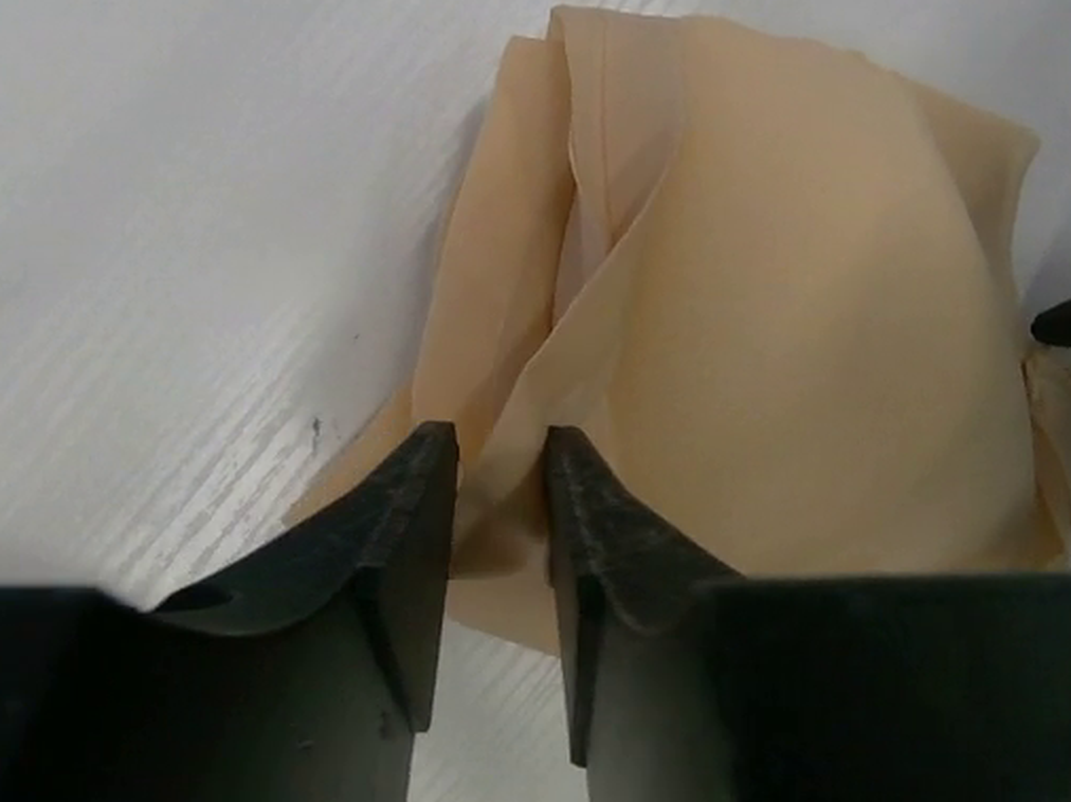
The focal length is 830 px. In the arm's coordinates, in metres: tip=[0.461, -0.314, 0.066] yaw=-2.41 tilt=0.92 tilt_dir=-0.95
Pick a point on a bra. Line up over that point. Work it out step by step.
Bra: pixel (803, 293)
Spot straight below the gripper: (500, 436)
Error right in the image ≈ 0.054 m
Error up in the image ≈ 0.026 m
Image right, in the arm's axes = (cos(yaw), sin(yaw)) = (cos(-2.41), sin(-2.41)) = (-0.744, -0.668)
Image up, in the arm's axes = (-sin(yaw), cos(yaw)) = (0.668, -0.744)
Move = error right × image right + error up × image up = 0.054 × (-0.744, -0.668) + 0.026 × (0.668, -0.744) = (-0.023, -0.055) m
New position = tip + move = (0.461, -0.314) + (-0.023, -0.055) = (0.438, -0.369) m
Length of the move = √((-0.023)² + (-0.055)²) = 0.060 m
Lined up already (within 0.02 m)? 0.060 ≥ 0.02, so no
